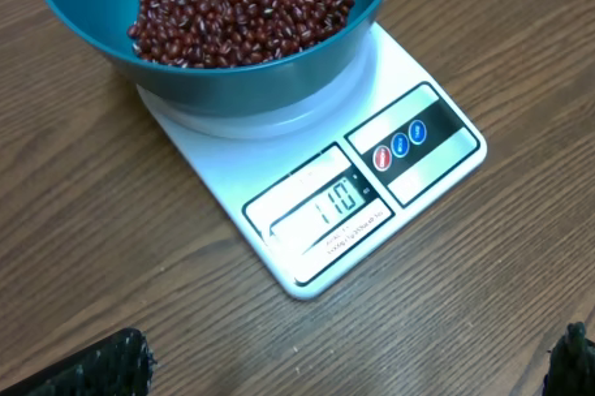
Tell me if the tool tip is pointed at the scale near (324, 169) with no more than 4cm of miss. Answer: Yes
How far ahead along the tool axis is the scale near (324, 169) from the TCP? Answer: About 16cm
